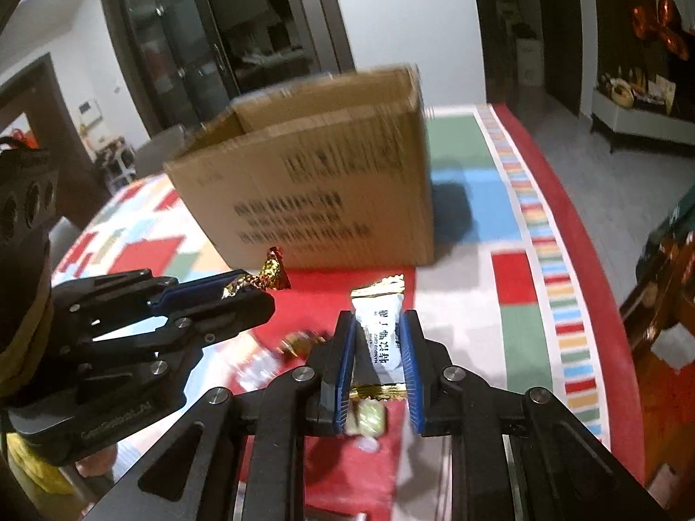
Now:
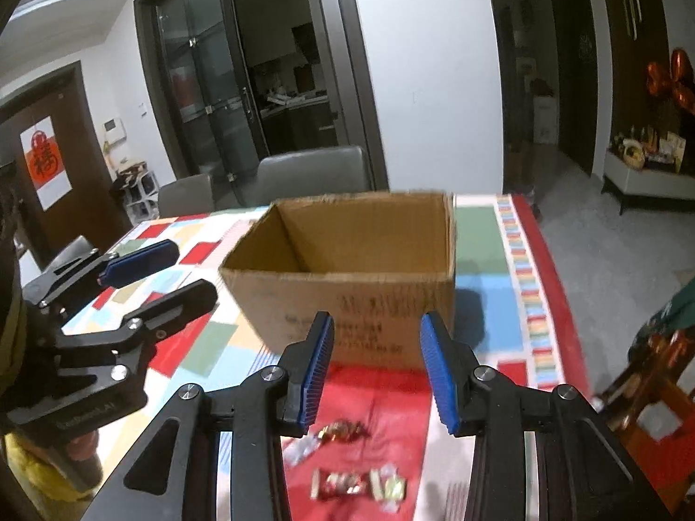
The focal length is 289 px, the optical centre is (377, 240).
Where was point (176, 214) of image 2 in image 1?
[151, 172]
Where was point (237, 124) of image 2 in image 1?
[213, 86]
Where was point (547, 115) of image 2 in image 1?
[531, 58]
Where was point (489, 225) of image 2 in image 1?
[470, 129]
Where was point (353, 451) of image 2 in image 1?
hidden
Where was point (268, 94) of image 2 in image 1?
[243, 55]
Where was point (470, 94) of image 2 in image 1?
[446, 27]
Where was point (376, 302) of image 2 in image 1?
[327, 156]
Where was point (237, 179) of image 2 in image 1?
hidden
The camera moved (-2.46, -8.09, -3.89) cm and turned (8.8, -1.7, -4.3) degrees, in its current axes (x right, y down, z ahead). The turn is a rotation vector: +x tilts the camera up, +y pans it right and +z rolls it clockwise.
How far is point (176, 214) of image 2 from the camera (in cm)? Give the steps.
In image 1: (151, 172)
Lens distortion: too large to triangulate
Estimated depth ≈ 91.4 cm
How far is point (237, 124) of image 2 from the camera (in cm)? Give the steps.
In image 1: (213, 86)
Lens distortion: too large to triangulate
Estimated depth ≈ 156.6 cm
